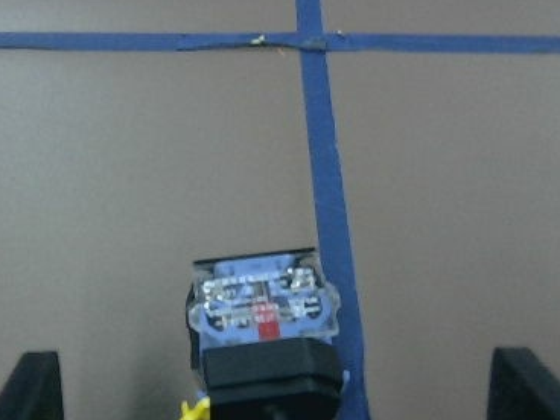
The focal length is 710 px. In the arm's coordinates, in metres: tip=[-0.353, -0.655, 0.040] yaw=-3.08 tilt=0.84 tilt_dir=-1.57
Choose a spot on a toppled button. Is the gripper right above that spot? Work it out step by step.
Toppled button: pixel (268, 362)
Where the gripper would land: (273, 371)
Gap right in the image ~ -0.001 m
Gap up in the image ~ 0.002 m
Image right, in the arm's axes = (cos(yaw), sin(yaw)) = (cos(-3.08), sin(-3.08)) = (-0.998, -0.062)
Image up, in the arm's axes = (-sin(yaw), cos(yaw)) = (0.062, -0.998)
Move = gap right * image right + gap up * image up = -0.001 * (-0.998, -0.062) + 0.002 * (0.062, -0.998) = (0.001, -0.002) m
Target = tip + move = (-0.353, -0.655) + (0.001, -0.002) = (-0.352, -0.657) m
Distance to move = sqrt(0.001**2 + (-0.002)**2) = 0.002 m
Lined up (within 0.02 m)? 0.002 < 0.02, so yes
